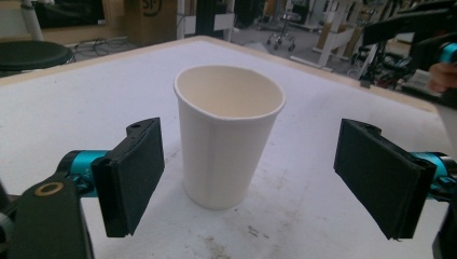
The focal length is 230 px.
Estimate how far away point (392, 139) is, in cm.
30.1
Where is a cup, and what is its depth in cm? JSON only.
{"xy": [231, 99], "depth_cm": 18.6}
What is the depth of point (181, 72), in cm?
15.2
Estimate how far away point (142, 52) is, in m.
0.446
